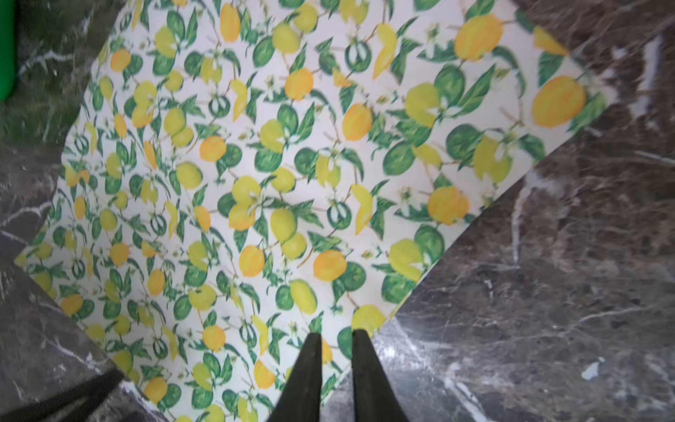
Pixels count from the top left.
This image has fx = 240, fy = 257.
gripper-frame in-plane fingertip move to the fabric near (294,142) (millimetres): 32 to the left, 48 up
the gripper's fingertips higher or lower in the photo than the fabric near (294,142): lower
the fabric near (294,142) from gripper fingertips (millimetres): 138
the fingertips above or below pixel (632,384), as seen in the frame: above
